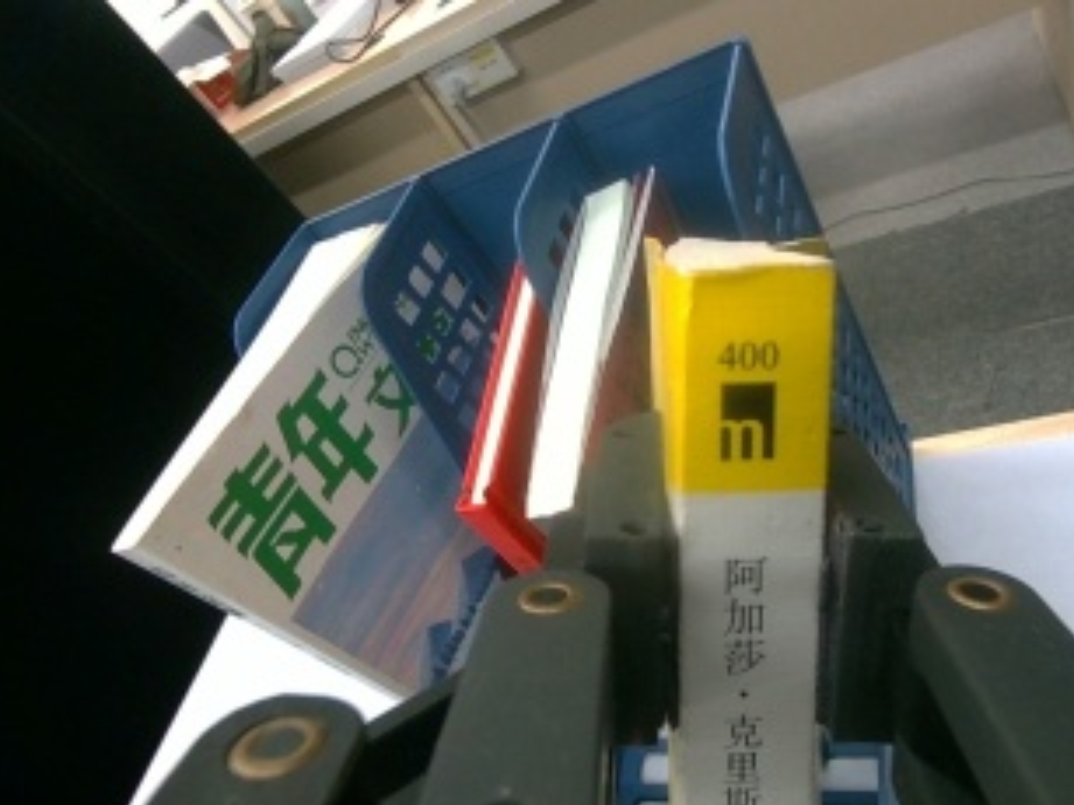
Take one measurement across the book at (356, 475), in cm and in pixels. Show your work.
Physical size ≈ 16.1 cm
Endpoints: (224, 385), (490, 566)
Size in pixels = sqrt((490 - 224)^2 + (566 - 385)^2) = 322 px
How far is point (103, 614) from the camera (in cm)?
133.3
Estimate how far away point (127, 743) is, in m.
1.34
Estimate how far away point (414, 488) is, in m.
0.38
